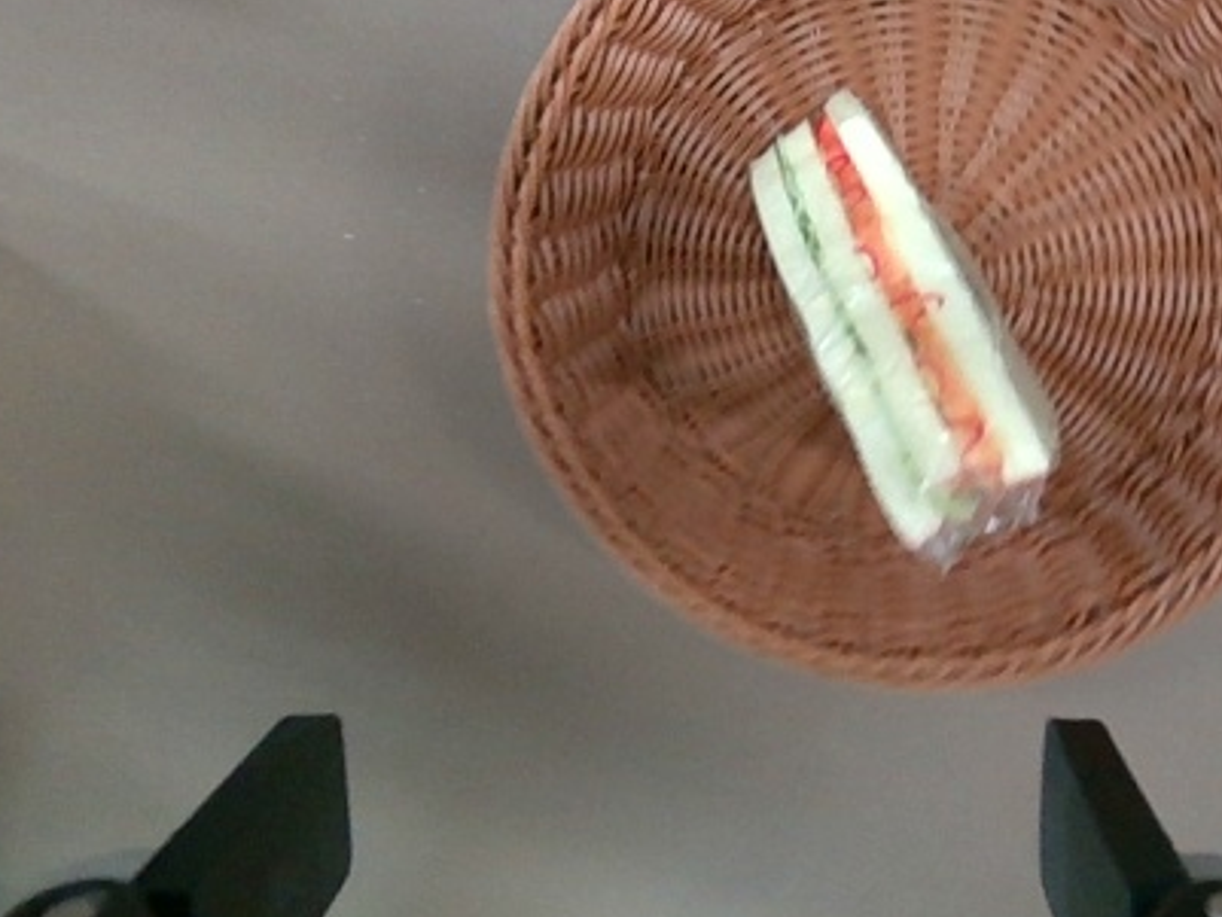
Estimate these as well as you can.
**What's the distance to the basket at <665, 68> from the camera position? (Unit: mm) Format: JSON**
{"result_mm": 414}

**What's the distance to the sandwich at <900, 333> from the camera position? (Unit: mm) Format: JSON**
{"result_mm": 355}

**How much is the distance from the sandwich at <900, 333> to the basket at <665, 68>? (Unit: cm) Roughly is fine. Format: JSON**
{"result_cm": 13}

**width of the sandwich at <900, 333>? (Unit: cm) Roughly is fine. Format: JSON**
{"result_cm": 5}

